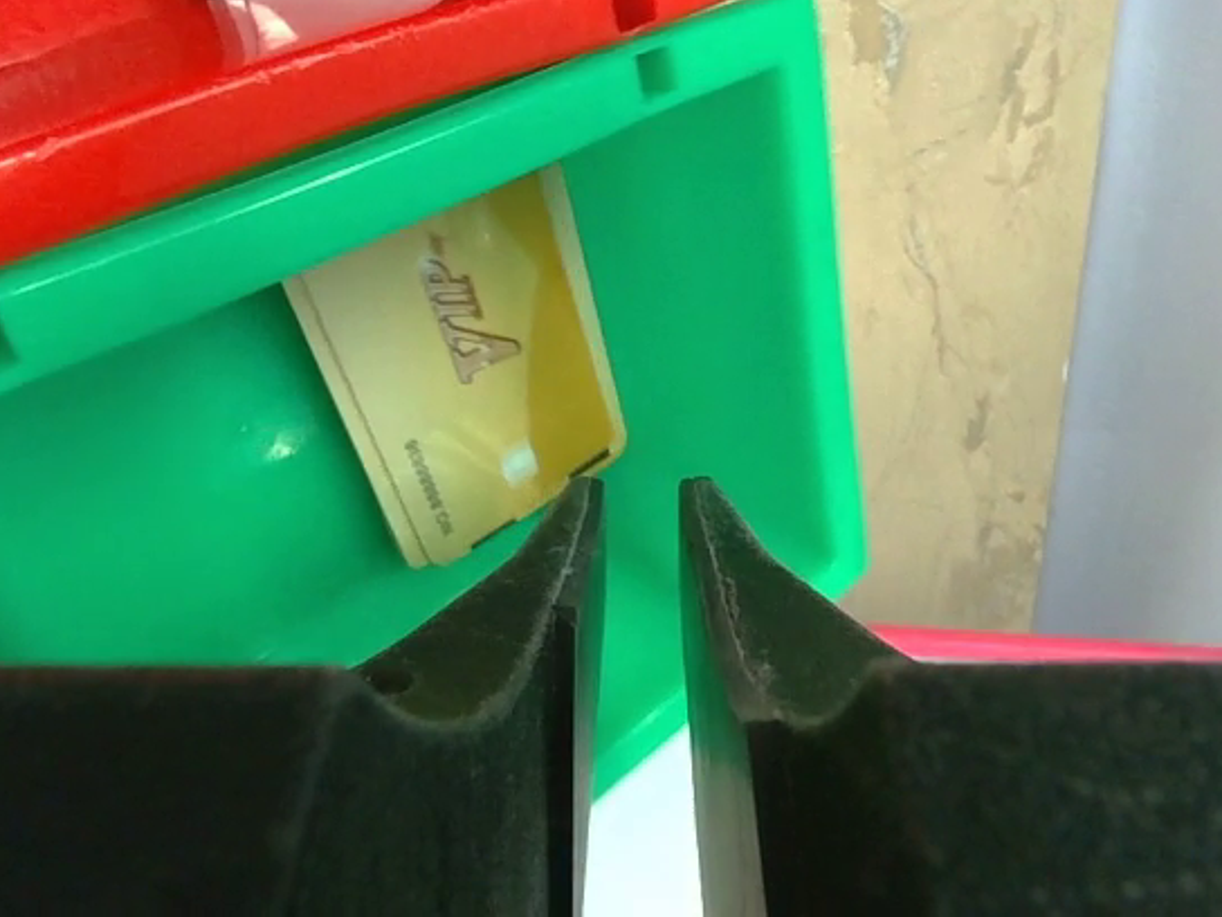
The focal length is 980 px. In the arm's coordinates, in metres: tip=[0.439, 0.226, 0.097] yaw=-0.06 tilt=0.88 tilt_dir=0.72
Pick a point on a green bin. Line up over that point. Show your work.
Green bin: pixel (34, 473)
Where the gripper would land: (420, 387)
Error right in the image ≈ -0.068 m
Error up in the image ≈ -0.004 m
Image right, in the arm's axes = (cos(yaw), sin(yaw)) = (cos(-0.06), sin(-0.06)) = (0.998, -0.060)
Image up, in the arm's axes = (-sin(yaw), cos(yaw)) = (0.060, 0.998)
Move = error right × image right + error up × image up = -0.068 × (0.998, -0.060) + (-0.004) × (0.060, 0.998) = (-0.068, 0.000) m
Target = tip + move = (0.439, 0.226) + (-0.068, 0.000) = (0.371, 0.226) m
Distance to move = √((-0.068)² + 0.000²) = 0.068 m
Already lined up (within 0.02 m)? 0.068 ≥ 0.02, so no
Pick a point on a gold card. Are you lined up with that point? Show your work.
Gold card: pixel (452, 327)
Where the gripper would land: (420, 387)
Error right in the image ≈ 0.007 m
Error up in the image ≈ 0.011 m
Image right, in the arm's axes = (cos(yaw), sin(yaw)) = (cos(-0.06), sin(-0.06)) = (0.998, -0.060)
Image up, in the arm's axes = (-sin(yaw), cos(yaw)) = (0.060, 0.998)
Move = error right × image right + error up × image up = 0.007 × (0.998, -0.060) + 0.011 × (0.060, 0.998) = (0.008, 0.011) m
Target = tip + move = (0.439, 0.226) + (0.008, 0.011) = (0.447, 0.237) m
Distance to move = √(0.008² + 0.011²) = 0.014 m
Lined up (within 0.02 m)? 0.014 < 0.02, so yes
